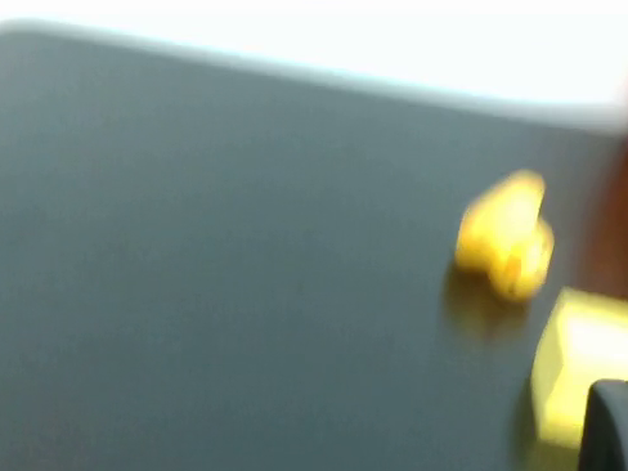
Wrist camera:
range to the yellow block at (590, 353): 315 mm
the surface at (395, 133) camera depth: 534 mm
the surface at (390, 296) distance from viewpoint: 384 mm
depth to the surface at (579, 265): 438 mm
